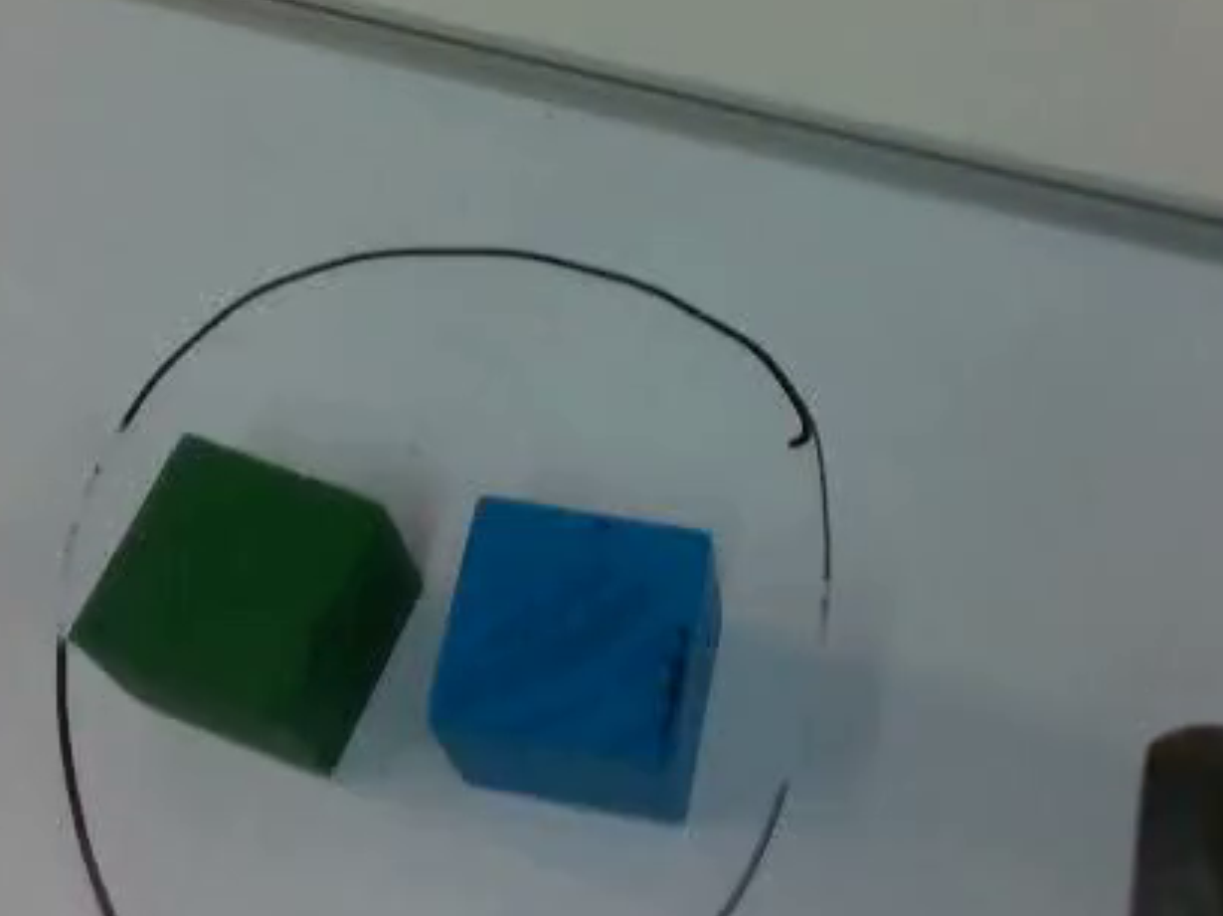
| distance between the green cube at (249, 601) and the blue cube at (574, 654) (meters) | 0.068 |
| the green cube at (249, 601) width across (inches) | 2.5 |
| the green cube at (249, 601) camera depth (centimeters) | 36.8 |
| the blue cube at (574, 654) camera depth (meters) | 0.354 |
